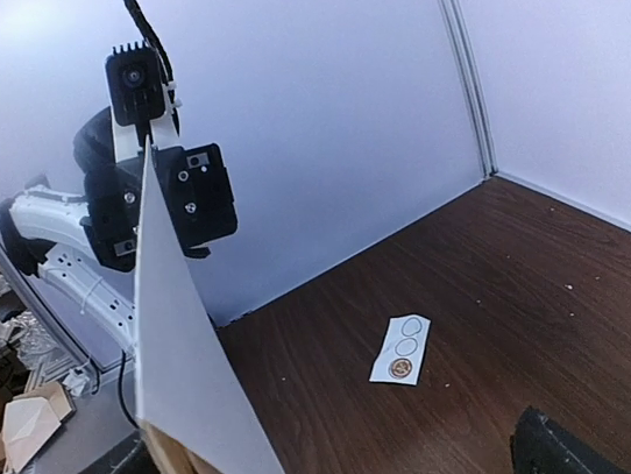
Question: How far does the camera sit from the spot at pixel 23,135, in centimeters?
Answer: 53.3 cm

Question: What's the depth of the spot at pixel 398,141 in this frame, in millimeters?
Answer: 788 mm

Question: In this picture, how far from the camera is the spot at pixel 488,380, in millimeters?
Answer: 437 mm

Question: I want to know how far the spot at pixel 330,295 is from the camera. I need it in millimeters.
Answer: 706 mm

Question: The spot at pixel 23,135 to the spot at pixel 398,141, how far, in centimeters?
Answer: 71.8 cm

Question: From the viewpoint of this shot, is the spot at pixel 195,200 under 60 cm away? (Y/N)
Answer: Y

